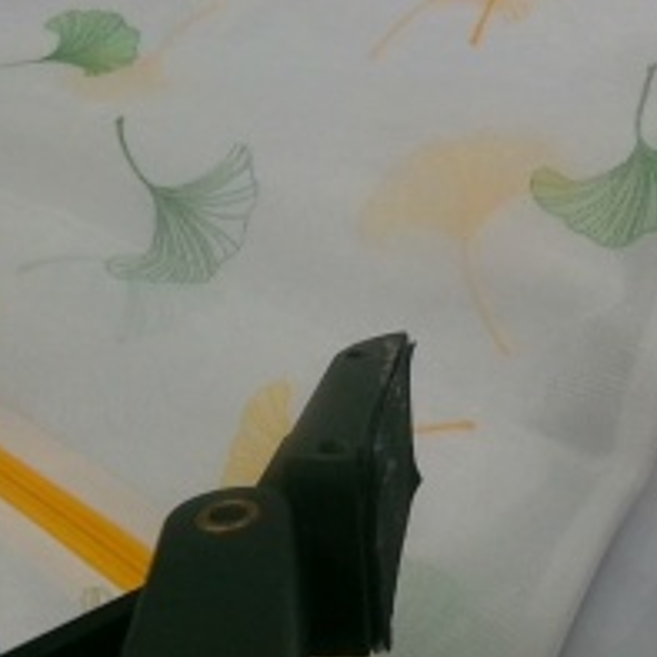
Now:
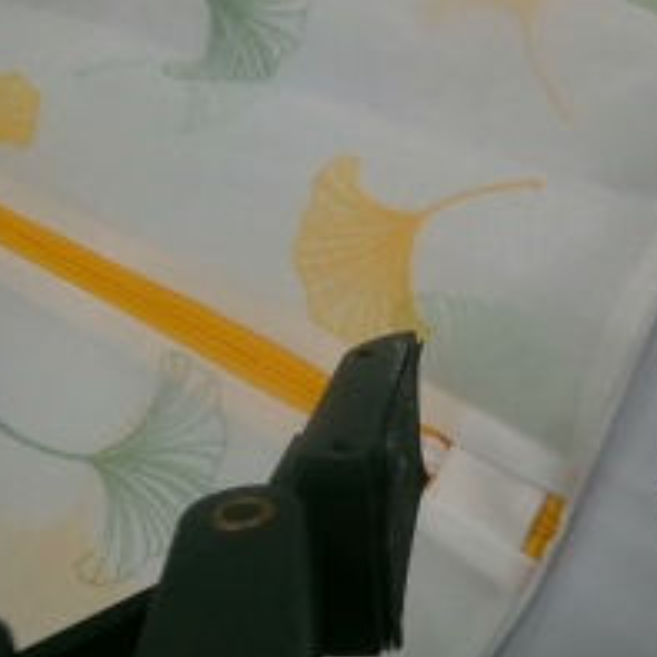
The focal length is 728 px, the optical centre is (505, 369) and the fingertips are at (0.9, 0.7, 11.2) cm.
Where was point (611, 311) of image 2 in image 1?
[540, 581]
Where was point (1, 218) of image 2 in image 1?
out of view
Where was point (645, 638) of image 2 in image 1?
out of view
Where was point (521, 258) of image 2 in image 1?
[451, 512]
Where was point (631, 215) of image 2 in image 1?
[565, 472]
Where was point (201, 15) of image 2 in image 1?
[147, 210]
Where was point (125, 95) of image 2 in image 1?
[66, 293]
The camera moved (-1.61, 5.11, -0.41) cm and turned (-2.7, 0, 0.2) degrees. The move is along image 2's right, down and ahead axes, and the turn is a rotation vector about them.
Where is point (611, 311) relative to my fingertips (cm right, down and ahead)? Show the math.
In image 1: (540, 581)
Lens distortion: small
With the camera's turn undone = (540, 581) rotated by (2.7, 0, -0.2) degrees = (540, 544)
Shift in y = 544 − 311 = 233 px
Pixels from centre = 544 − 369 = 175 px
Depth = (focal length × move down − pixels from centre × move ahead) ÷ shift = (728 × 5.11 − 175 × (-0.41)) ÷ 233 = (3720.08 − (-71.75)) ÷ 233 = 3791.83 ÷ 233 = 16.3 cm
Right of the camera = (x − centre x) × depth ÷ focal length = (611 − 505) × 16.3 ÷ 728 = 2.4 cm
Down from the camera = (y − centre y) × depth ÷ focal length = (311 − 369) × 16.3 ÷ 728 = -1.3 cm
From the fingertips = (right, down, depth) − fingertips = (2.4, -1.3, 16.3) − (0.9, 0.7, 11.2) = (1.5, -2.0, 5.1) cm
Between the fingers? no
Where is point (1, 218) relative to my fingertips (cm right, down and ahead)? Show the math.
In image 1: out of view, so can't triangulate
Estimated depth ≈ 21.4 cm
Right of the camera ≈ -15.0 cm
Down from the camera ≈ -4.5 cm
From the fingertips = (right, down, depth) − fingertips = (-15.0, -4.5, 21.4) − (0.9, 0.7, 11.2) = (-15.9, -5.2, 10.2) cm
Between the fingers? no
